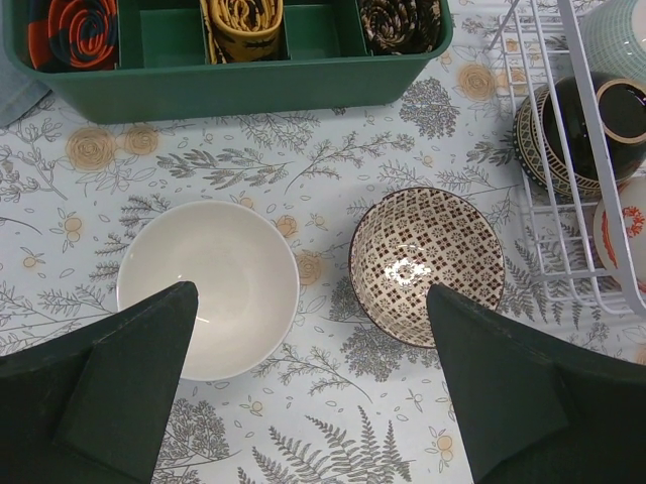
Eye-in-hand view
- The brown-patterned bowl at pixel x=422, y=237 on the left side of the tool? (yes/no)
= No.
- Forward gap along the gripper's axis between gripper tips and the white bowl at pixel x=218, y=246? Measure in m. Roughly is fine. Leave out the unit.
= 0.12
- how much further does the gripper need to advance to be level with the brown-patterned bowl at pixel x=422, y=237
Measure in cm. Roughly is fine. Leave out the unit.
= 14
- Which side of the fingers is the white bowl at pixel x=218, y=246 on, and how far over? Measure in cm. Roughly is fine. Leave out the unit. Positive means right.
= -8
